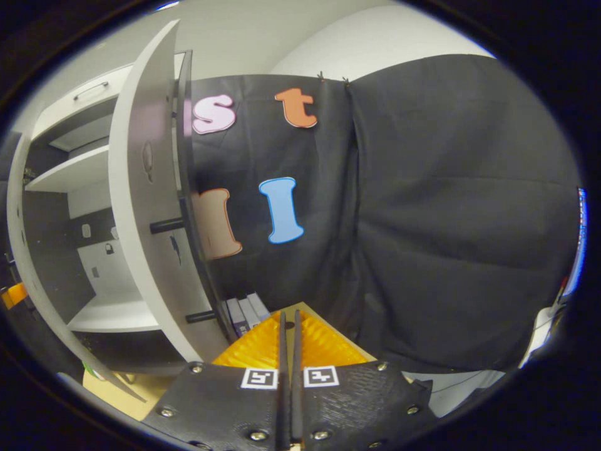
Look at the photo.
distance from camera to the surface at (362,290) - 1082 mm
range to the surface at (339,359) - 80 mm
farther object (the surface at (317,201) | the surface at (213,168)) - the surface at (317,201)
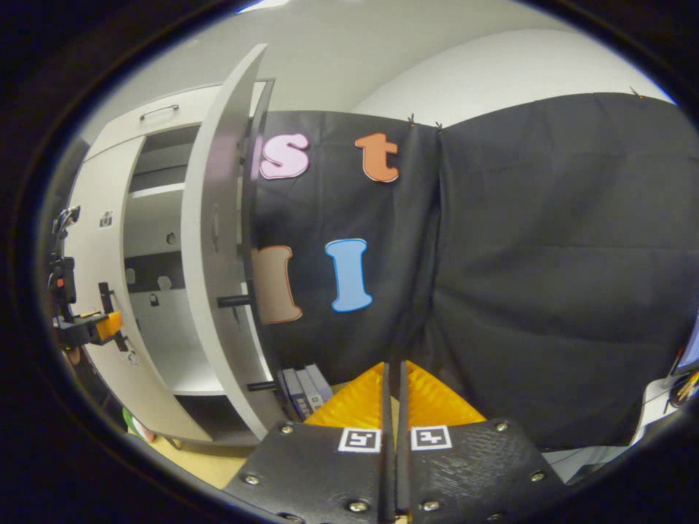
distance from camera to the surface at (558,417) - 370 mm
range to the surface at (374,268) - 931 mm
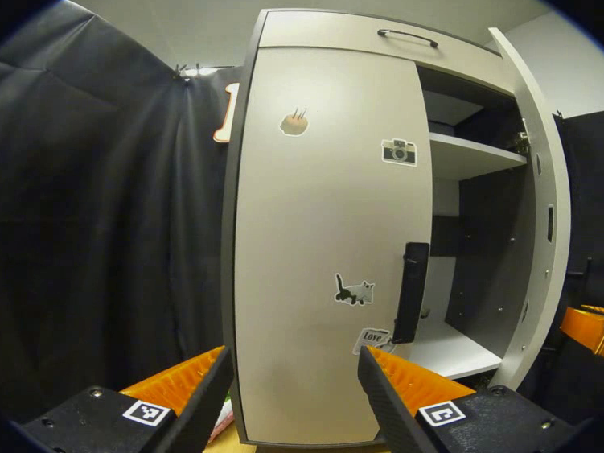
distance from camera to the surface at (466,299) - 527 mm
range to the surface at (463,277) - 554 mm
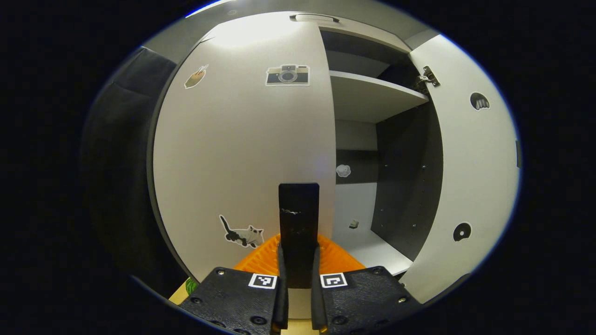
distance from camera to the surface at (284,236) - 110 mm
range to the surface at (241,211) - 155 mm
